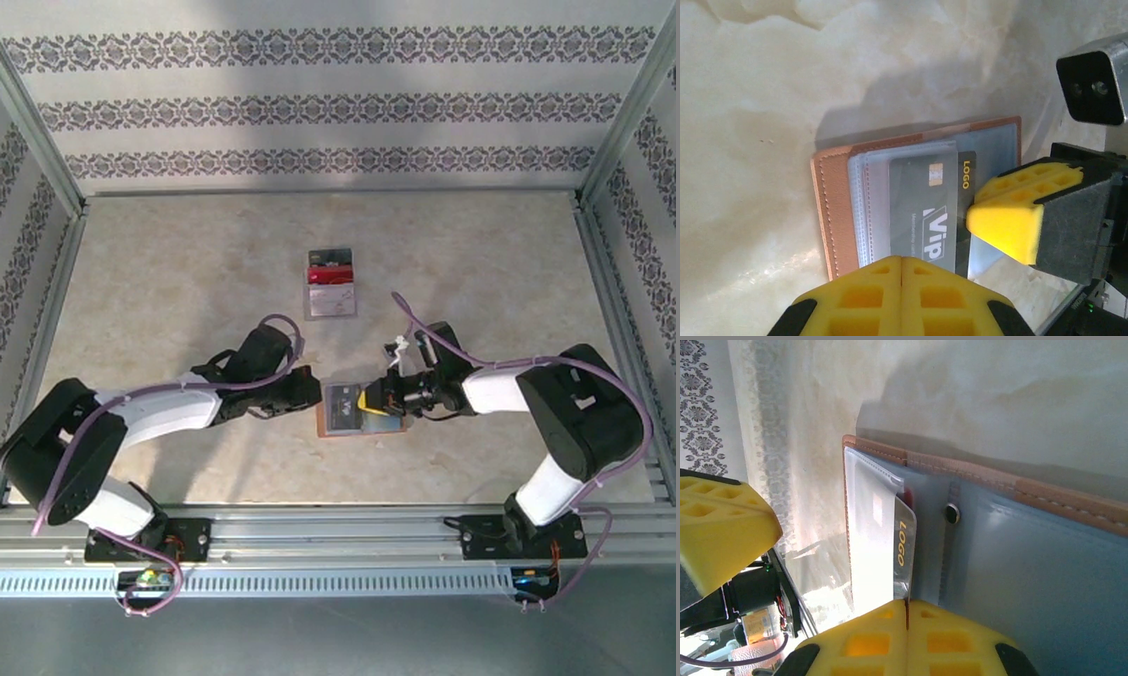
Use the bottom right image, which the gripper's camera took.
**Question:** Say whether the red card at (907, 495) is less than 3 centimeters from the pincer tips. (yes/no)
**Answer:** no

